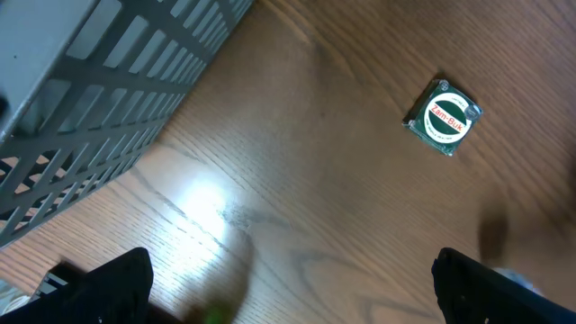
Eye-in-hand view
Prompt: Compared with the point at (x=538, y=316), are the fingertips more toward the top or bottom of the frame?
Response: The fingertips are closer to the top edge than the point at (x=538, y=316).

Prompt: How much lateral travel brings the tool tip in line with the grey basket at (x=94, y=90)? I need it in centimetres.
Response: Taken left-right from the claw, the grey basket at (x=94, y=90) is located 10 centimetres left.

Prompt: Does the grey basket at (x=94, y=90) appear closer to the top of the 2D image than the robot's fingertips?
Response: Yes.

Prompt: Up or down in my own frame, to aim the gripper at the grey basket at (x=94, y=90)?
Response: In the end effector's frame, pointing straight at the grey basket at (x=94, y=90) requires the gripper to move up.

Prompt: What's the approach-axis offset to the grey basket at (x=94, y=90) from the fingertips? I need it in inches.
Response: The approach-axis offset between the TCP and the grey basket at (x=94, y=90) is 3 inches.

